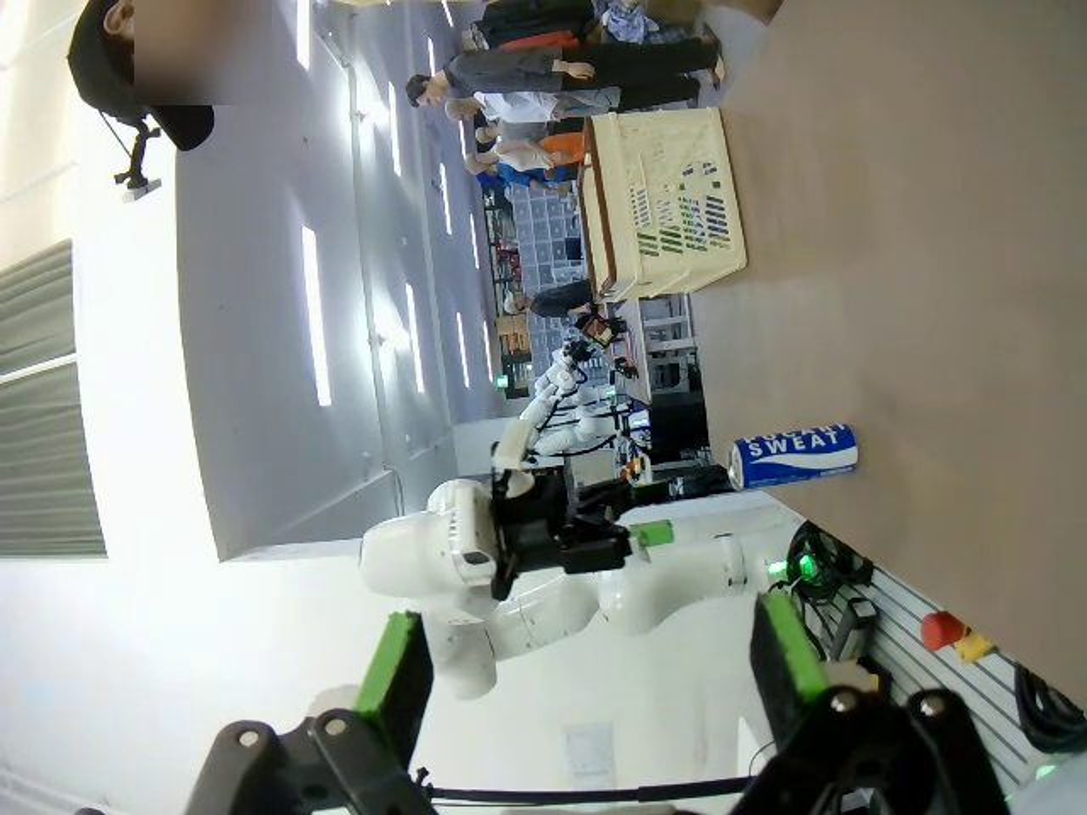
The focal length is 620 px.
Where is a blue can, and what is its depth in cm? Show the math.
Pixel: (775, 459)
Edge pixels: (789, 433), (796, 482)
Size in the image = √((796 - 789)² + (482 - 433)²) = 49 px
Actual size ≈ 4.8 cm
Depth = focal length × actual size / size in the image = 620 × 4.8 / 49 = 60.7 cm
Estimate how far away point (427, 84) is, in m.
3.25
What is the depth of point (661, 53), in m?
2.91
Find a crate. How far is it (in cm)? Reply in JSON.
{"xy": [658, 191], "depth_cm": 80.5}
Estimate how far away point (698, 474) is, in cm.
362.1
